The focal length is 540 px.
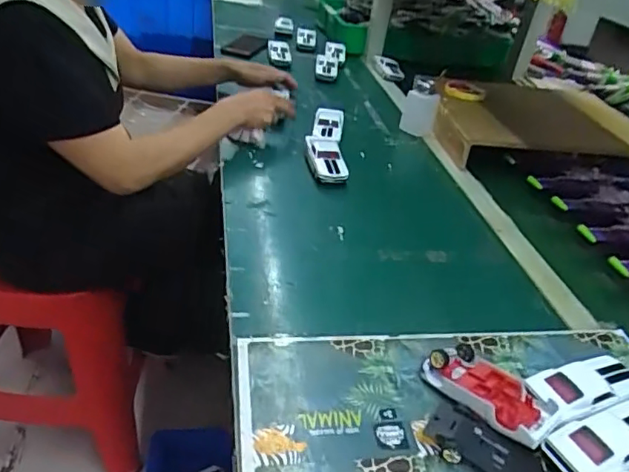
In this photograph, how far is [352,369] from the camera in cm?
55.1

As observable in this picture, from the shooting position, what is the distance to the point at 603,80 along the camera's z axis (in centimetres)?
130.7

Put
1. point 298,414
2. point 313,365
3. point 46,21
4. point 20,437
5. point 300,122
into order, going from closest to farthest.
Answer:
point 298,414, point 313,365, point 46,21, point 300,122, point 20,437

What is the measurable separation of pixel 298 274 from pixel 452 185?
354 mm

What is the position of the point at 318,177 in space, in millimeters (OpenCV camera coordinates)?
(7, -97, 891)

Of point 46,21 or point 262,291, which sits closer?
point 262,291

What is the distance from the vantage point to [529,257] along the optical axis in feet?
2.592

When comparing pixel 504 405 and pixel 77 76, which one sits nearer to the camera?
pixel 504 405

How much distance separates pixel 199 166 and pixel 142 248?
233 millimetres

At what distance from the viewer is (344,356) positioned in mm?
566

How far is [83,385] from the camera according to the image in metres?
1.089

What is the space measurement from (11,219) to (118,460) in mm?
591

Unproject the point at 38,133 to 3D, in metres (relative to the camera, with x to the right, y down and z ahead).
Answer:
(-0.391, -0.146, 0.778)

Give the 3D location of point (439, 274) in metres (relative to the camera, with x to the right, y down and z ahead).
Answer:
(0.166, 0.051, 0.717)

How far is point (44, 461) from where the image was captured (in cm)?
123.1

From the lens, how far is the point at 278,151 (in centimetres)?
99.7

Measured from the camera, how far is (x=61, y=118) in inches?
29.42

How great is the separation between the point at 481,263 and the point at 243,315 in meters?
0.328

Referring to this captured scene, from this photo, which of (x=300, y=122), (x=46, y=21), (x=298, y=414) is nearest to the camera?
(x=298, y=414)

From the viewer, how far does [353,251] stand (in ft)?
2.429

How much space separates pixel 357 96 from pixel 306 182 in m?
0.394

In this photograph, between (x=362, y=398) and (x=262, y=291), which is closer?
(x=362, y=398)

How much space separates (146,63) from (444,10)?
30.67 inches
